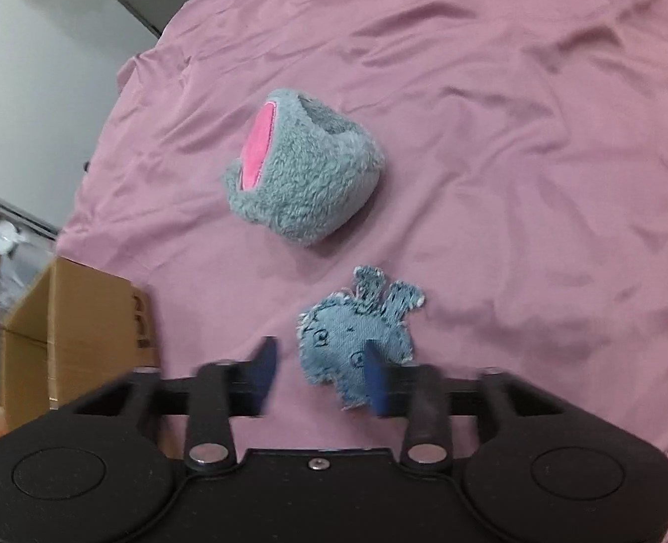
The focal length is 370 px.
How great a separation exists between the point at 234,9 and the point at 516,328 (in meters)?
0.46

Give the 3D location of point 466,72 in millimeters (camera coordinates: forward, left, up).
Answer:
(206, -88, 128)

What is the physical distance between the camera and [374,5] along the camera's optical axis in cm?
27.9

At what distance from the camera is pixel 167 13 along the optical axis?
112.0 centimetres

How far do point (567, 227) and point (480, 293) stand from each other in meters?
0.06

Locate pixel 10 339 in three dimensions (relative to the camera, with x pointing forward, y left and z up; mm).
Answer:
(265, 325, -73)

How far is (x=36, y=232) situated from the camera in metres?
1.09

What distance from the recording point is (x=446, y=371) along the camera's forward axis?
0.17 metres

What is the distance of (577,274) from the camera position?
156 millimetres

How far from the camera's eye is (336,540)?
4.0 centimetres

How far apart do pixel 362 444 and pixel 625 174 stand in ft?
0.68

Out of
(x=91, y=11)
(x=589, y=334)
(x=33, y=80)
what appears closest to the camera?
(x=589, y=334)

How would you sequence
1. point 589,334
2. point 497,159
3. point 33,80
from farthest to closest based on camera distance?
point 33,80, point 497,159, point 589,334

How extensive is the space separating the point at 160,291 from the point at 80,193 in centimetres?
25.8

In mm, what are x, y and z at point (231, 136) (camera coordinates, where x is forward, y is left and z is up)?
(297, 88, 117)

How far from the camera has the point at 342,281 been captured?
0.690 ft

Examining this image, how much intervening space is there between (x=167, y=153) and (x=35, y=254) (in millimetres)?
1176

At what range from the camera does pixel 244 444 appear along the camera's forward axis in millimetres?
211

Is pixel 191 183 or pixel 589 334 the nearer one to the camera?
pixel 589 334

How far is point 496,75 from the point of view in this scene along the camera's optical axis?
19.3 cm

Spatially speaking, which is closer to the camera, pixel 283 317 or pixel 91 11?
pixel 283 317

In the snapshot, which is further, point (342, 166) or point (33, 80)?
point (33, 80)

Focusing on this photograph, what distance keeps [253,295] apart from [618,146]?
9.89 inches
